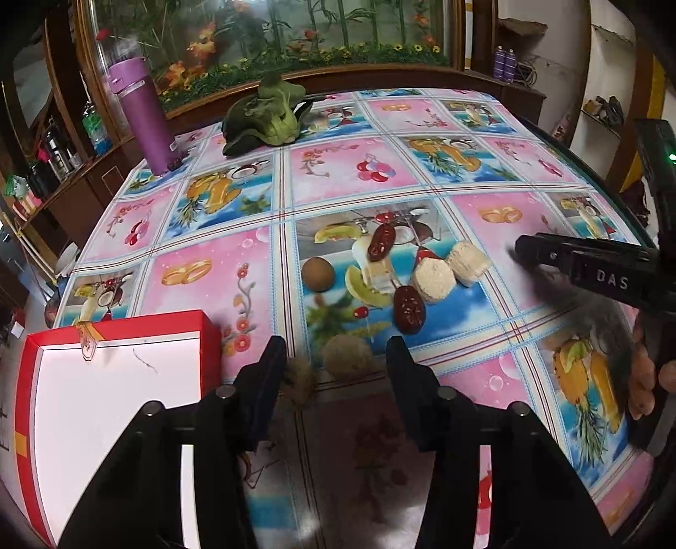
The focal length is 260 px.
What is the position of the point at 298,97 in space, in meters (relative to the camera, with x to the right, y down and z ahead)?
(-0.051, -0.253, 0.296)

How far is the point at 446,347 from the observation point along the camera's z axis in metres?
0.141

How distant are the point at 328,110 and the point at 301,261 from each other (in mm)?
338

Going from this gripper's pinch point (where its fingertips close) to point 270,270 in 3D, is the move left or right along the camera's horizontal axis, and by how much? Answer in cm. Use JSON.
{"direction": "left", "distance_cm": 4.8}

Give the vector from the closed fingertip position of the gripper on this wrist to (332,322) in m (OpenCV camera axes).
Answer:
(-0.001, -0.007, 0.029)

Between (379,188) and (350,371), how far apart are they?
0.174m

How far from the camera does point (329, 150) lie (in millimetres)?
296

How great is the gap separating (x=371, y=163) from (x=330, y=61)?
1.070 m

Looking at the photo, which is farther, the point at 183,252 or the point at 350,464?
the point at 183,252

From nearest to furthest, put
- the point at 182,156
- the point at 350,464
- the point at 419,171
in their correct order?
the point at 350,464 → the point at 419,171 → the point at 182,156

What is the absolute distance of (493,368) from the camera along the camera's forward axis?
12.8 centimetres

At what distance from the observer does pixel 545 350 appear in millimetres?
128

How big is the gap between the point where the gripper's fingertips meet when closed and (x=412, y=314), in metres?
0.048

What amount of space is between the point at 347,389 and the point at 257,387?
0.067m

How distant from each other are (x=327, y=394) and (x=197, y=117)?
1263mm

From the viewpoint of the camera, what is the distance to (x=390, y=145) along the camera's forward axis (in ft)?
0.961

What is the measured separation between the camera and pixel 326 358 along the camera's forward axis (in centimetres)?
13.5

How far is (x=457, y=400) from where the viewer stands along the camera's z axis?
0.227ft

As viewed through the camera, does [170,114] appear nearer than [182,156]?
No

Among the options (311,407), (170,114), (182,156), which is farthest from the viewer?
(170,114)

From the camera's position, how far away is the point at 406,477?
0.100 metres

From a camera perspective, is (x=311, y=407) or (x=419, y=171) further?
(x=419, y=171)

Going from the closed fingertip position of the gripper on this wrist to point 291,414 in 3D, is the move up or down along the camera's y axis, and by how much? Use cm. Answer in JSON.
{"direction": "down", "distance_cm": 4.0}

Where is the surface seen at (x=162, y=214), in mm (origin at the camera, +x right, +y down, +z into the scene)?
(-212, -79, 261)

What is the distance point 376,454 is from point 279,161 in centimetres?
30.9

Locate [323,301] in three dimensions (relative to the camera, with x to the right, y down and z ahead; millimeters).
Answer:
(-8, 15, 170)

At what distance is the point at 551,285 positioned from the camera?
15.6 centimetres
